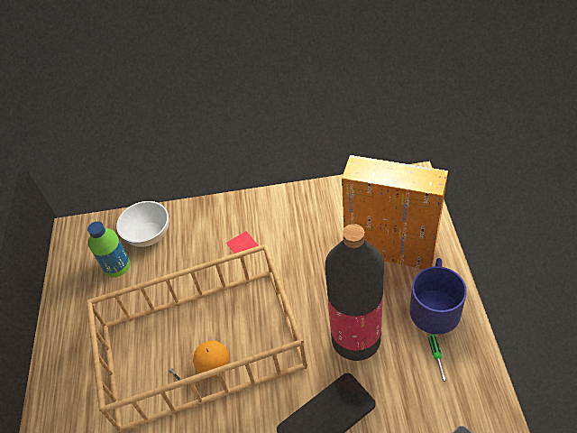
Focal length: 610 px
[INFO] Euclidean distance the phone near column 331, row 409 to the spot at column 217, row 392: 19 cm
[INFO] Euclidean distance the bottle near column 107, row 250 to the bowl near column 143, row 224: 15 cm
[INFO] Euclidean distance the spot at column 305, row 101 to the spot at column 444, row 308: 150 cm
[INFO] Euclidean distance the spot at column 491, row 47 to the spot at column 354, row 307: 198 cm
